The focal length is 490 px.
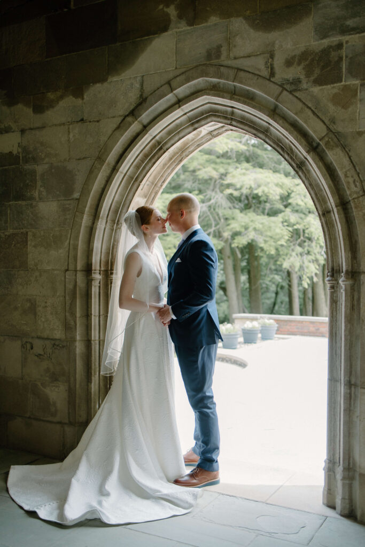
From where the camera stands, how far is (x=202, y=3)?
2906mm

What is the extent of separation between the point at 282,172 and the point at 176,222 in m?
9.32

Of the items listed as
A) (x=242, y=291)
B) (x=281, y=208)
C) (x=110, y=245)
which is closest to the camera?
(x=110, y=245)

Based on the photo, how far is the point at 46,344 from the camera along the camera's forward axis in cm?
347

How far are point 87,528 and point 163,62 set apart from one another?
2.65m

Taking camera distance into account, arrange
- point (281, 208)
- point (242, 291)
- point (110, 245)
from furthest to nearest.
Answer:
1. point (242, 291)
2. point (281, 208)
3. point (110, 245)

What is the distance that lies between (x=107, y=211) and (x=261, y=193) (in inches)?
332

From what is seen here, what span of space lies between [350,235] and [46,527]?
215cm

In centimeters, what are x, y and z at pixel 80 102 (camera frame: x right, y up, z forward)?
(-69, 115, 332)

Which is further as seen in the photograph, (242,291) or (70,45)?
(242,291)

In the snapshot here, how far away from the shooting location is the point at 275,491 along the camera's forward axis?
9.56ft

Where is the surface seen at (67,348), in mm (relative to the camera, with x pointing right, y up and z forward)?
(-787, -511, 3391)

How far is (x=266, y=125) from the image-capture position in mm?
2938

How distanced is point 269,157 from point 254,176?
0.85 meters

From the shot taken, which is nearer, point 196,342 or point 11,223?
point 196,342

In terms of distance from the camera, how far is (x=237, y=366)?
8.63 meters

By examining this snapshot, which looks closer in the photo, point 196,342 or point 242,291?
point 196,342

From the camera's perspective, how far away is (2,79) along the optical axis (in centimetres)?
362

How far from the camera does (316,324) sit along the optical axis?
11148 millimetres

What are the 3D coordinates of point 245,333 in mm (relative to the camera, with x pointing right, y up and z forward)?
(1336, -1273, 10570)

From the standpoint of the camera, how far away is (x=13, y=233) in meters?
3.59

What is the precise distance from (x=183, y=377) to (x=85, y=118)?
182 cm

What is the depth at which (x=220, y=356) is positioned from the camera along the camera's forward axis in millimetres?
9242
